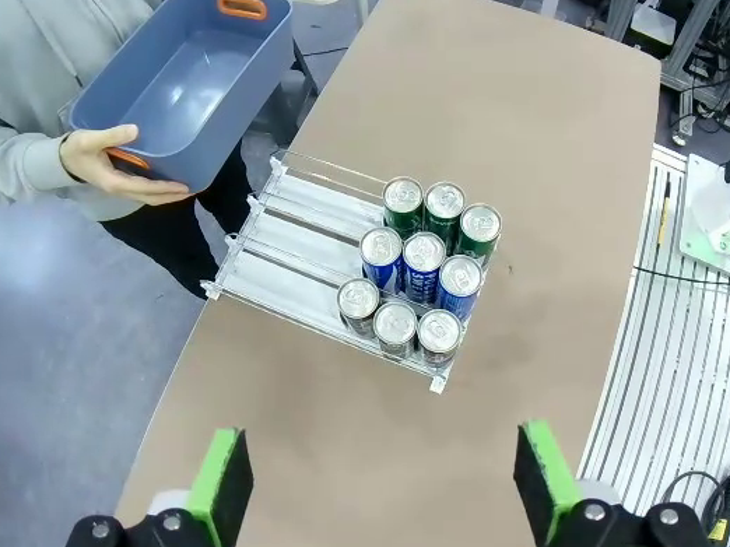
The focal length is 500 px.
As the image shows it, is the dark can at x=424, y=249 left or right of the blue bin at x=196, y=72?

right

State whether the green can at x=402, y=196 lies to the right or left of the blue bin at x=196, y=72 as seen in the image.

right

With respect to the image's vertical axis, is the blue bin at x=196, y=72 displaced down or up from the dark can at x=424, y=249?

up

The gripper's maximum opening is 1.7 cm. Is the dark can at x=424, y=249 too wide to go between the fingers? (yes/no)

Yes.

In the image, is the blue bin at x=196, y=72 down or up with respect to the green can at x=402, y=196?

up

